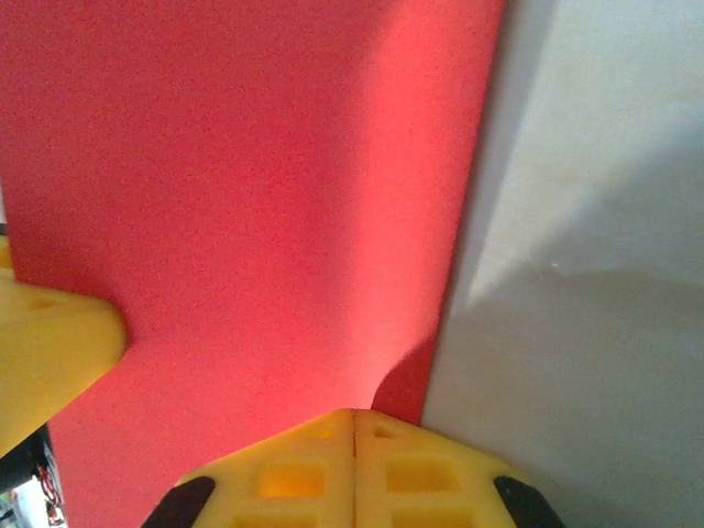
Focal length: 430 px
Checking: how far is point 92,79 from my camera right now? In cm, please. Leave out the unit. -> 9.5
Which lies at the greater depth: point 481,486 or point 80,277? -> point 80,277
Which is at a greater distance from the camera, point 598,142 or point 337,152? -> point 337,152
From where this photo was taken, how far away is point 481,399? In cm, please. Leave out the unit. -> 7.3
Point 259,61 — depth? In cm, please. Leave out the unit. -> 7.8
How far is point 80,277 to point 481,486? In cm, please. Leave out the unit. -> 10.0
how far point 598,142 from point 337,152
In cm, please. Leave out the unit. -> 4.1
